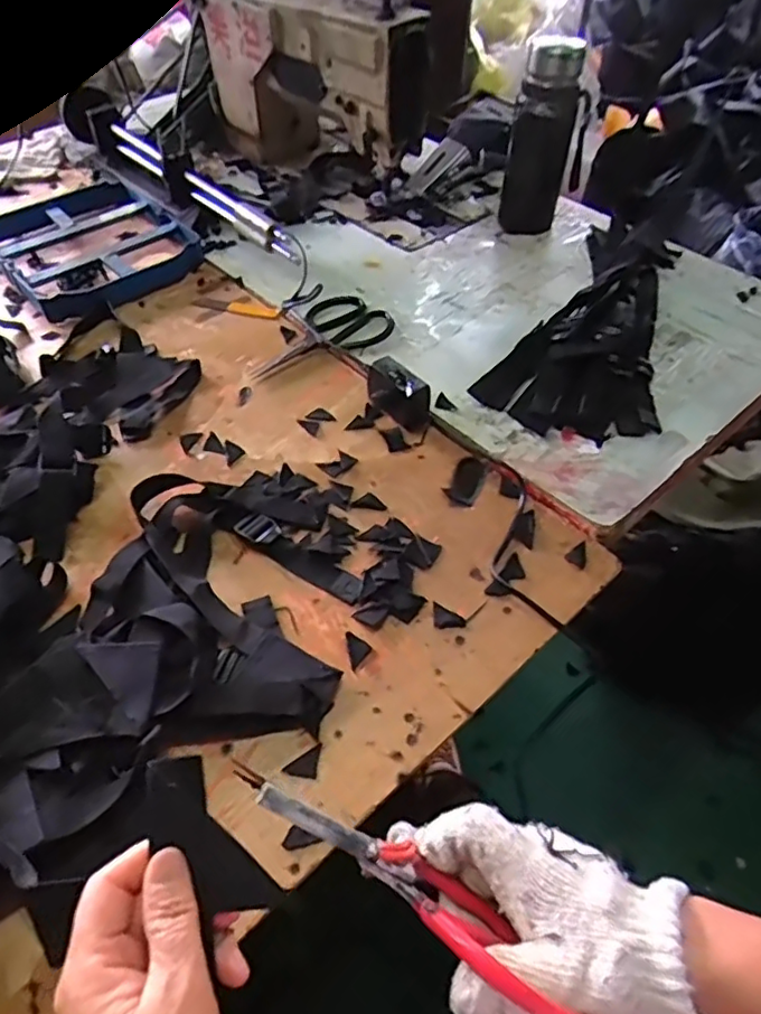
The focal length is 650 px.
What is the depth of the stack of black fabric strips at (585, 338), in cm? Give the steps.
Edges: (596, 229), (596, 445)
True size ≈ 23.9 cm
Size in the image = 445 − 229 = 216 px
Depth = focal length × true size / size in the image = 650 × 23.9 / 216 = 71.9 cm
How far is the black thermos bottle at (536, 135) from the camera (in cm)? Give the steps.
Edges: (563, 35), (518, 235)
True size ≈ 25.5 cm
Size in the image = √((563 − 518)² + (235 − 35)²) = 205 px
Depth = focal length × true size / size in the image = 650 × 25.5 / 205 = 80.9 cm
